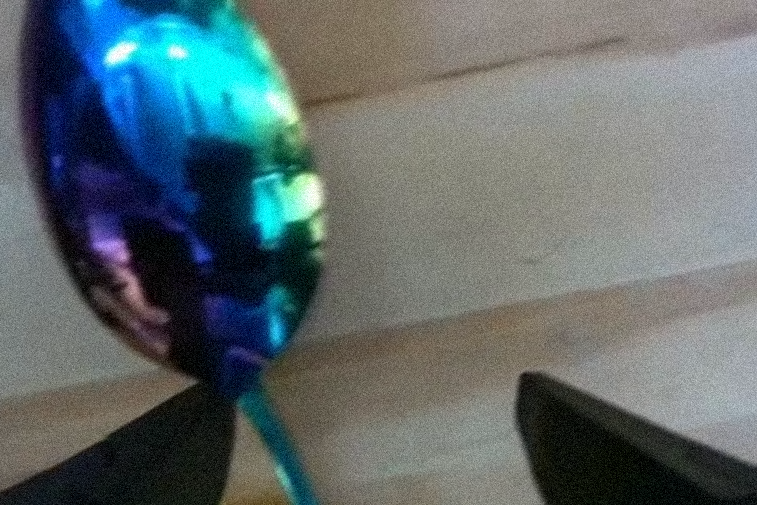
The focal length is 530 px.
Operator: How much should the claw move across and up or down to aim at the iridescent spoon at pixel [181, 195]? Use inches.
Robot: 1.2 in to the left and 1.8 in up
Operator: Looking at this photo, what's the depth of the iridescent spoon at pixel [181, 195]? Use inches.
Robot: approx. 2.7 in
